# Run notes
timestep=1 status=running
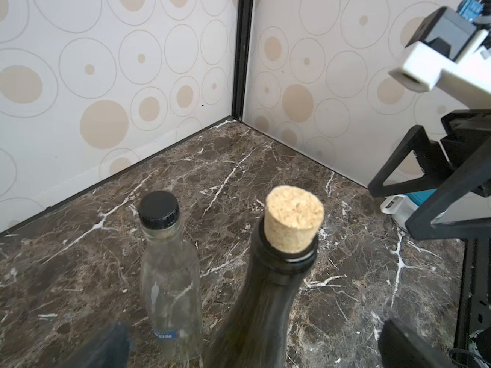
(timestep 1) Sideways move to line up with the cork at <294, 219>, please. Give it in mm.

15 mm to the right.

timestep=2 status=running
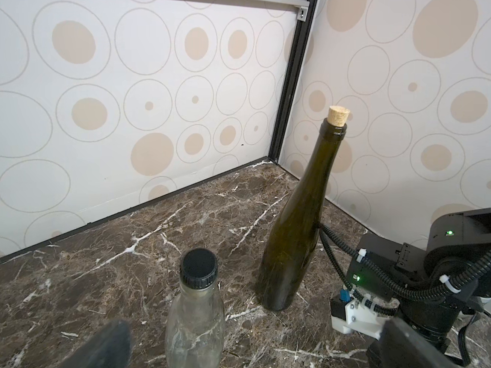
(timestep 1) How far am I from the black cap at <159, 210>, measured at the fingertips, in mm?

About 119 mm.

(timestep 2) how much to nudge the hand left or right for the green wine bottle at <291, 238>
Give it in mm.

53 mm to the right.

